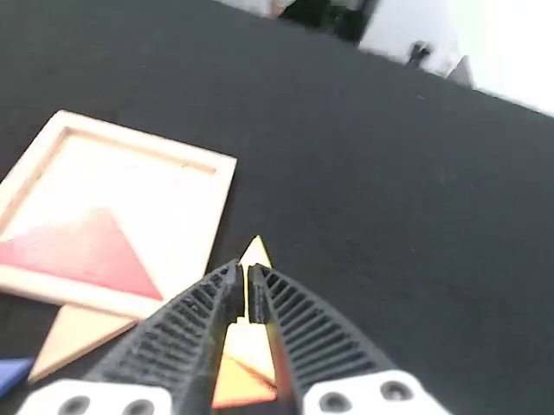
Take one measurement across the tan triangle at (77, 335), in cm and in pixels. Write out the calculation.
Physical span: about 2.5 cm
Opposite edges: (61, 307), (87, 352)
Span in pixels = sqrt((87 - 61)^2 + (352 - 307)^2) = 52 px
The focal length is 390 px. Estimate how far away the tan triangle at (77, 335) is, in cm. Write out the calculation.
Depth = focal length * physical span / span in pixels = 390 * 2.5 / 52 = 18.8 cm
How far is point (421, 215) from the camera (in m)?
0.27
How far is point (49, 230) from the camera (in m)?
0.21
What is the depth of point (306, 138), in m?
0.29
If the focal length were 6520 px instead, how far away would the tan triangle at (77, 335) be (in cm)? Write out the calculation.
Depth = focal length * physical span / span in pixels = 6520 * 2.5 / 52 = 313.5 cm
